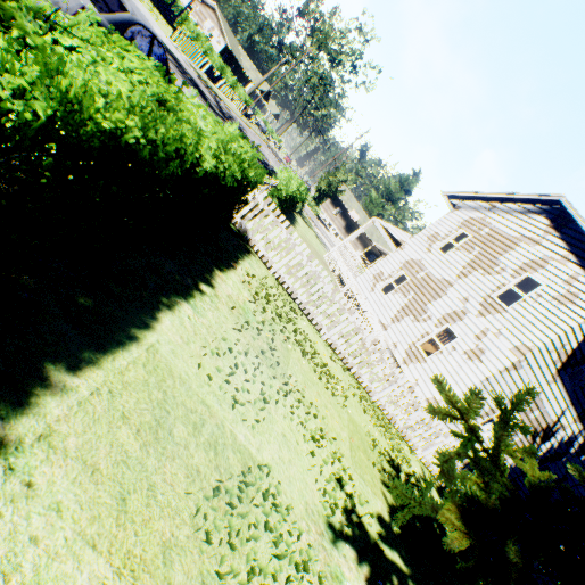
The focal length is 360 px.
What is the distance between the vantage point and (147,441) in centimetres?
316

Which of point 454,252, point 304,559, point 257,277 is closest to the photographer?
point 304,559

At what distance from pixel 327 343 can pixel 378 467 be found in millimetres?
3756

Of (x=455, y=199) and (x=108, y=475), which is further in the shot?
(x=455, y=199)

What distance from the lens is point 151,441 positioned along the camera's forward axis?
320cm

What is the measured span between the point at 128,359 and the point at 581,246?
16.0 metres

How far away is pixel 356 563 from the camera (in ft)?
15.3

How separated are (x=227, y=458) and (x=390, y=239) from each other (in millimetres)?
23632

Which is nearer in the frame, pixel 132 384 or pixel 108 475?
pixel 108 475

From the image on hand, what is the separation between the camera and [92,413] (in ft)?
9.48

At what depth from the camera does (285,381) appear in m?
6.32

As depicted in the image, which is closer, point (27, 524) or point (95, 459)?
point (27, 524)

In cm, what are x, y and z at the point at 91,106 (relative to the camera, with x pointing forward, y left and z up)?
(216, 116, 107)

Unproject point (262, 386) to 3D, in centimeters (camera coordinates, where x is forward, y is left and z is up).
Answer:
(563, 47, -147)

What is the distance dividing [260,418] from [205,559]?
2.15 metres

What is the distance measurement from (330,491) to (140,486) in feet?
10.7

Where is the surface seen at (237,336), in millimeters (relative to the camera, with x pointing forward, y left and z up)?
(6020, 911, -734)

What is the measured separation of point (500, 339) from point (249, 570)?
41.5 feet

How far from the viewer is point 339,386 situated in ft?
30.1

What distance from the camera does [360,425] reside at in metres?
8.57

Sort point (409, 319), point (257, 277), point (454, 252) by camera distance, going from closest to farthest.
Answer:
point (257, 277) → point (409, 319) → point (454, 252)

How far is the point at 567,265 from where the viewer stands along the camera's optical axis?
524 inches

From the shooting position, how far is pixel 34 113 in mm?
2119
